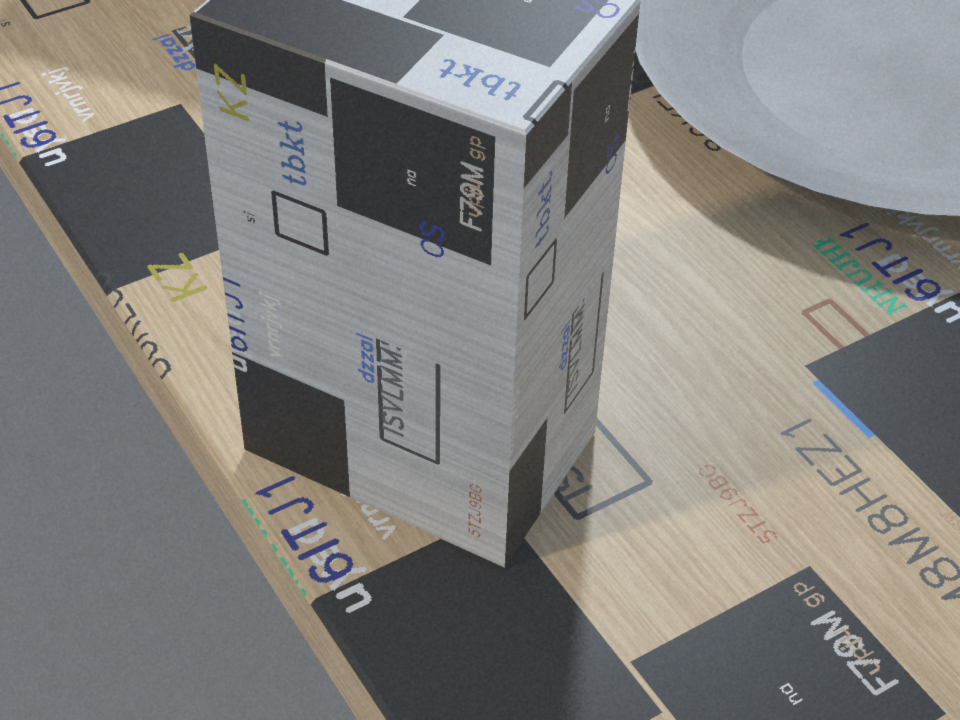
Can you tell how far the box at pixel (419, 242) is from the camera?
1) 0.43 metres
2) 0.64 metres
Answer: 1
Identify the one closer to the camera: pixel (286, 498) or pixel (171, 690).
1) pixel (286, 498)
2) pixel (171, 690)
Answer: 1
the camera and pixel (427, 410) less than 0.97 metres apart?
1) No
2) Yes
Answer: 2
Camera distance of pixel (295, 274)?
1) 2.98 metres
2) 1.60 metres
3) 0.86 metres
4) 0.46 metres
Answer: 4
